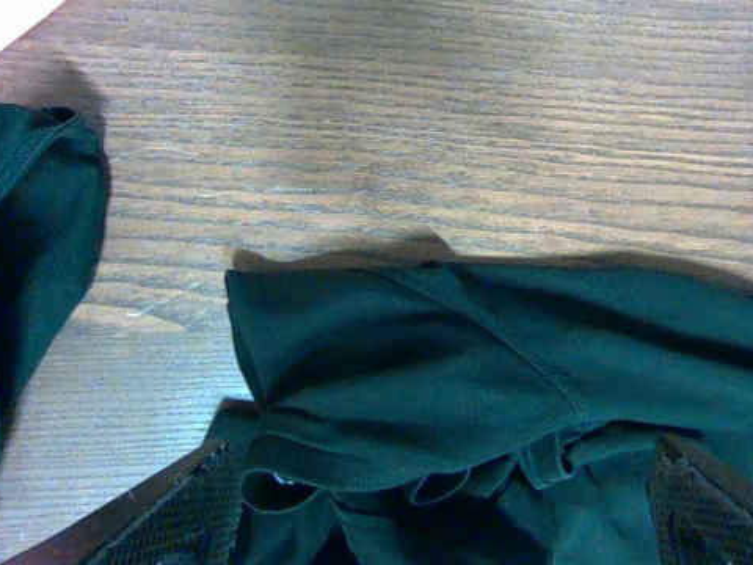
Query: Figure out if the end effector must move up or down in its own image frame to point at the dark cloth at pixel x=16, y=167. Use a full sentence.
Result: In this camera frame, the fingers aim at the dark cloth at pixel x=16, y=167 once they move up.
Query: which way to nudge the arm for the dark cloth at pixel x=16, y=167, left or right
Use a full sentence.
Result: In the photo, the dark cloth at pixel x=16, y=167 is found to the left of the gripper.
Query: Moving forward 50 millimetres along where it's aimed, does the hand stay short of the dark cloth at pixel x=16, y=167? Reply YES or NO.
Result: YES
